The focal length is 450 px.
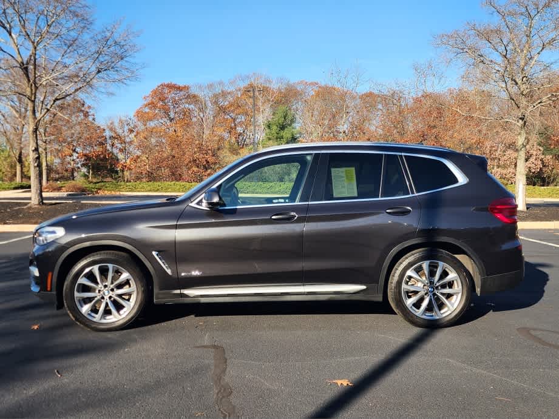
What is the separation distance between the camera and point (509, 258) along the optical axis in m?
4.70

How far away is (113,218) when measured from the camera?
14.9 ft

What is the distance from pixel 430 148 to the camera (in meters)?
5.02

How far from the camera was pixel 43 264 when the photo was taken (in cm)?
451

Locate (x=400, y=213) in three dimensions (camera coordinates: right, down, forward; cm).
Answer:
(124, 4, 462)

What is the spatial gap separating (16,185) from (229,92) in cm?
2724

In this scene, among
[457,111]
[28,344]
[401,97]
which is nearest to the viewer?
[28,344]

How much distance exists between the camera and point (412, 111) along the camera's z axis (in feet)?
103

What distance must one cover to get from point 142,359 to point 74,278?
1.22m

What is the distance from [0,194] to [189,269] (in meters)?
29.6

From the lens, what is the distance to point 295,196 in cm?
473

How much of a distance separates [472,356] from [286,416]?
75.7 inches

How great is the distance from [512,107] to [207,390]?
1821cm

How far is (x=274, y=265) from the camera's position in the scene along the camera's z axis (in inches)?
179

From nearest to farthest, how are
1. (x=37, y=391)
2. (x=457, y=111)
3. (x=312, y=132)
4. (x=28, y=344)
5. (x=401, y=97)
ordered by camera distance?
(x=37, y=391), (x=28, y=344), (x=457, y=111), (x=401, y=97), (x=312, y=132)

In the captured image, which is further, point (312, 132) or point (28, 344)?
point (312, 132)

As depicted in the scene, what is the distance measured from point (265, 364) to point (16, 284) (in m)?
4.59

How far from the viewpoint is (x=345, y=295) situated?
15.2ft

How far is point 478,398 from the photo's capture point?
10.4ft

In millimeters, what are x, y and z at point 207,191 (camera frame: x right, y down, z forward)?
(-711, -175, 4508)

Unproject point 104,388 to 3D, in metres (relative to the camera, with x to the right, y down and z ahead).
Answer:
(-1.28, 1.32, 3.33)

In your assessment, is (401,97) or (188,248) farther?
(401,97)

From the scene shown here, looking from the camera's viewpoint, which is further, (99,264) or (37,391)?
(99,264)
